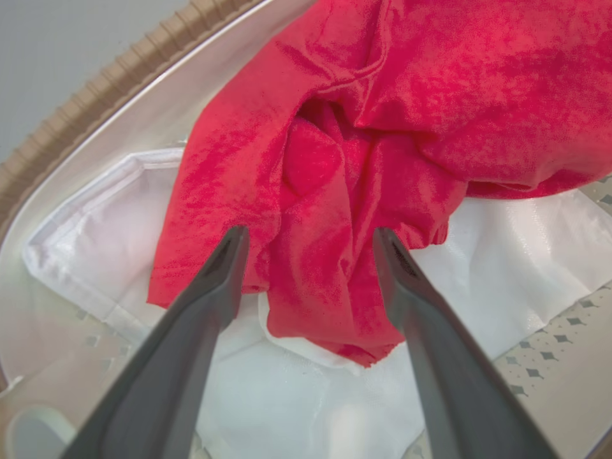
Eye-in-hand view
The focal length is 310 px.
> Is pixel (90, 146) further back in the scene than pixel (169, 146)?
No
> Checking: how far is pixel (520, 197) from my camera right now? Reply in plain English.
Its depth is about 7.0 inches.
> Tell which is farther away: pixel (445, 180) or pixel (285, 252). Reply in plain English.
Pixel (445, 180) is further away.
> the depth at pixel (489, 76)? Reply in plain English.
The camera is 5.1 inches from pixel (489, 76).
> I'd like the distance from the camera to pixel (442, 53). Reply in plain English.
I'd estimate 5.1 inches.
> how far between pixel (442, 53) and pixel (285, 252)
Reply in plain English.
4.3 inches
